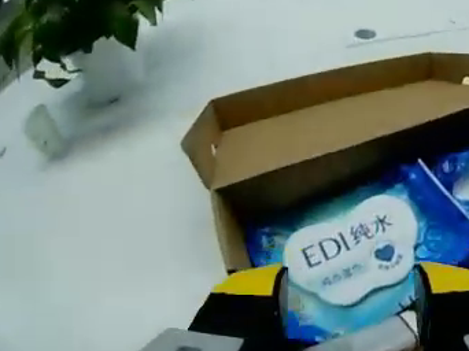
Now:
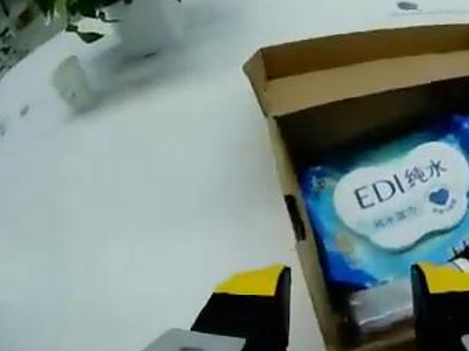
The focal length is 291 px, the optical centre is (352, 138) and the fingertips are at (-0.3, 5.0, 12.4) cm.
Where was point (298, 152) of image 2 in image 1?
[247, 212]
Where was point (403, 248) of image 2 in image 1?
[351, 304]
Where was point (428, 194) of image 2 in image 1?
[373, 250]
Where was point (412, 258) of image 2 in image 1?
[361, 311]
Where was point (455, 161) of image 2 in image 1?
[402, 214]
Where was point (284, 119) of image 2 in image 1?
[227, 189]
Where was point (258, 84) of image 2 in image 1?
[201, 153]
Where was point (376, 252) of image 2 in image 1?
[325, 308]
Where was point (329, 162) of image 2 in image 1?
[278, 221]
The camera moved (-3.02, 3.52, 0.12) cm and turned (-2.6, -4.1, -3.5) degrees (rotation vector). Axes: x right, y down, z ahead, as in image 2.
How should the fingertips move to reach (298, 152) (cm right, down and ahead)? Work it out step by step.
Match in image 1: (247, 212)
Lens distortion: too large to triangulate
Depth ≈ 21.7 cm
Right of the camera = (x - centre x) × depth / focal length = (298 - 352) × 21.7 / 291 = -4.0 cm
Down from the camera = (y - centre y) × depth / focal length = (152 - 138) × 21.7 / 291 = 1.0 cm
From the fingertips = (right, down, depth) - fingertips = (-4.0, 1.0, 21.7) - (-0.3, 5.0, 12.4) = (-3.7, -4.0, 9.3) cm
Between the fingers? no
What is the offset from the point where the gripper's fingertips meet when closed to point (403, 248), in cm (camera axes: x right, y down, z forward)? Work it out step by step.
Match in image 1: (351, 304)
Lens distortion: too large to triangulate
Depth ≈ 19.1 cm
Right of the camera ≈ 3.6 cm
Down from the camera ≈ 7.7 cm
From the fingertips = (right, down, depth) - fingertips = (3.6, 7.7, 19.1) - (-0.3, 5.0, 12.4) = (3.9, 2.7, 6.7) cm
Between the fingers? no
